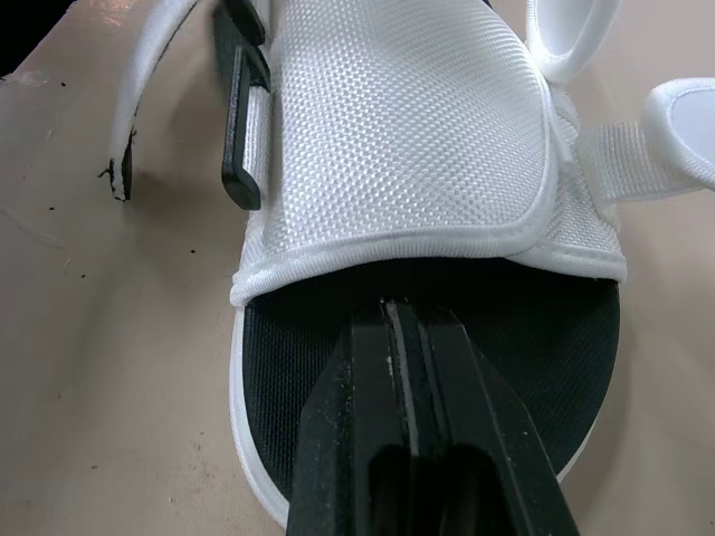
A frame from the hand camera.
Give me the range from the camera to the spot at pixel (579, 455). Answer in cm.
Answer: Approximately 10.6 cm
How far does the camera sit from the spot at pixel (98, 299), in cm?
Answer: Approximately 11.7 cm
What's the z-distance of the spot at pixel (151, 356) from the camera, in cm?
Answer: Approximately 11.0 cm
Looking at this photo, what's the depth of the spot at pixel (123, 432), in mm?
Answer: Approximately 100 mm
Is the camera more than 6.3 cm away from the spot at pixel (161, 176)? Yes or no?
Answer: Yes
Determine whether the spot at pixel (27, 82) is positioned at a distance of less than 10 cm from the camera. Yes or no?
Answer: No
